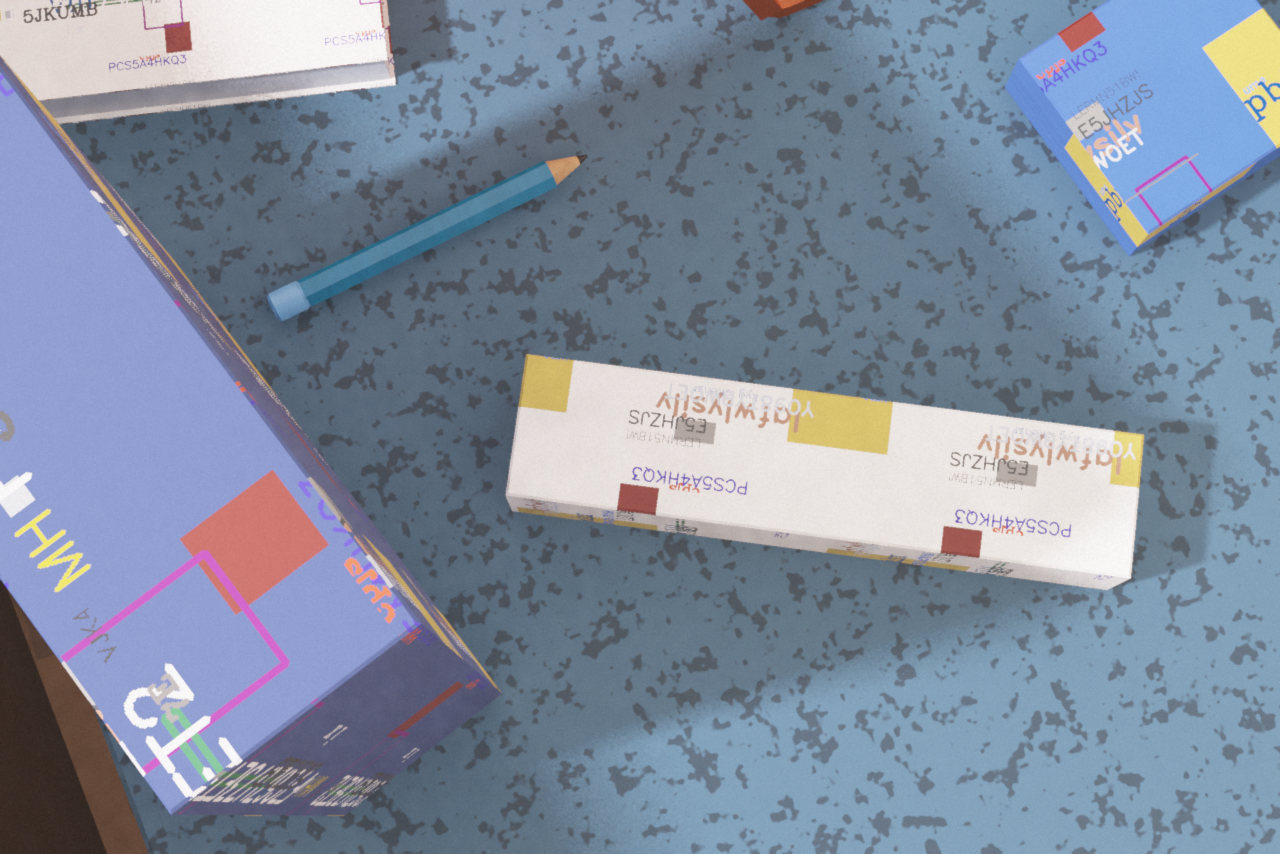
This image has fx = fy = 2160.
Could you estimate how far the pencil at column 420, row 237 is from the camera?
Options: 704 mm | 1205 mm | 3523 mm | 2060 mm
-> 704 mm
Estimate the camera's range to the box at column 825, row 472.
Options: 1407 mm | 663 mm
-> 663 mm
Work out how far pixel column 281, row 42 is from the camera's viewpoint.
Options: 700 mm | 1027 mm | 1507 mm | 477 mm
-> 700 mm
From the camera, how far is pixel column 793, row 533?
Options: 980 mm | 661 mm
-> 661 mm
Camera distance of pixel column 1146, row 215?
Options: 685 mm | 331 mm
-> 685 mm
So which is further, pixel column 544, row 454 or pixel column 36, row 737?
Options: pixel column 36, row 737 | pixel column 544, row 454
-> pixel column 36, row 737
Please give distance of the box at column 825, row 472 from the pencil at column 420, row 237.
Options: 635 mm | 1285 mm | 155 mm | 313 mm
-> 155 mm
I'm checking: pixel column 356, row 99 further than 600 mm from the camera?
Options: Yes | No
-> Yes
